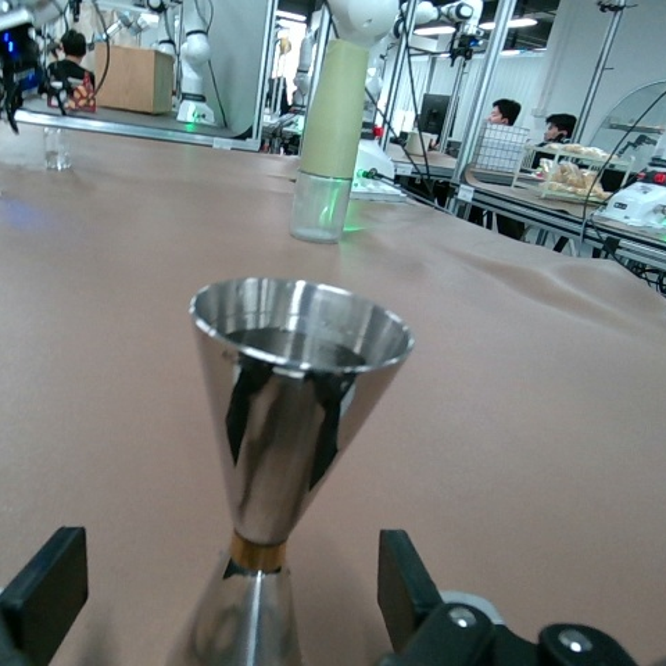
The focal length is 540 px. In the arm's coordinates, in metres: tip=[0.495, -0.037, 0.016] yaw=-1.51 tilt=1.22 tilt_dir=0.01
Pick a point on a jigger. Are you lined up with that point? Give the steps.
Jigger: pixel (296, 389)
Where the gripper would land, going straight down: (234, 542)
Error right in the picture ≈ 0.007 m
Error up in the picture ≈ -0.037 m, after correcting for the viewing angle (in raw pixels, the point is above the landing spot)
Picture right, in the arm's axes = (cos(yaw), sin(yaw)) = (cos(-1.51), sin(-1.51)) = (0.061, -0.998)
Picture up, in the arm's axes = (-sin(yaw), cos(yaw)) = (0.998, 0.061)
Move = error right · picture right + error up · picture up = 0.007 · (0.061, -0.998) + (-0.037) · (0.998, 0.061) = (-0.036, -0.009) m
Goal = tip + move = (0.495, -0.037) + (-0.036, -0.009) = (0.459, -0.046) m
Distance to move = √((-0.036)² + (-0.009)²) = 0.037 m
Lined up (within 0.02 m)? 0.037 ≥ 0.02, so no
